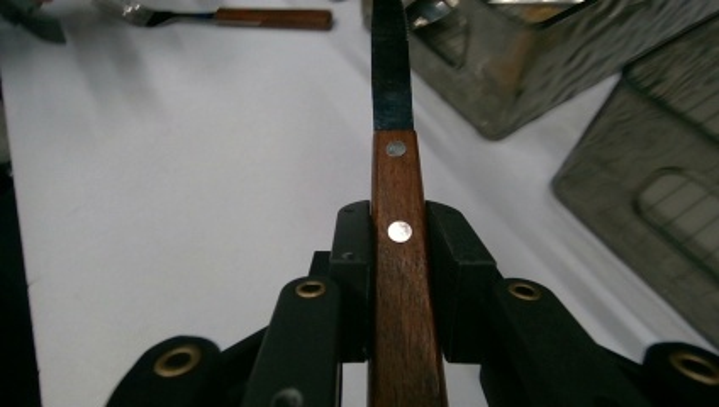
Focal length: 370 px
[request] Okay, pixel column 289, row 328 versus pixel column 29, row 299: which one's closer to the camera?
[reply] pixel column 289, row 328
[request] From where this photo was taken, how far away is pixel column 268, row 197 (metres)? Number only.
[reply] 0.21
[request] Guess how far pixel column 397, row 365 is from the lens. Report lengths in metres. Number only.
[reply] 0.07
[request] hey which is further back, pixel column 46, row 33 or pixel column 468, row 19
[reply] pixel column 46, row 33
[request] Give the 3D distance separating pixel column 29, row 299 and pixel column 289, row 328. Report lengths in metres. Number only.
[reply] 0.22
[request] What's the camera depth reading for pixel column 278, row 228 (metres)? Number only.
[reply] 0.20
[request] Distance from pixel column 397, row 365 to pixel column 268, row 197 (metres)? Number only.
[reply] 0.16
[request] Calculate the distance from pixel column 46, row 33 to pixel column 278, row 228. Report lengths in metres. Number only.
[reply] 0.19
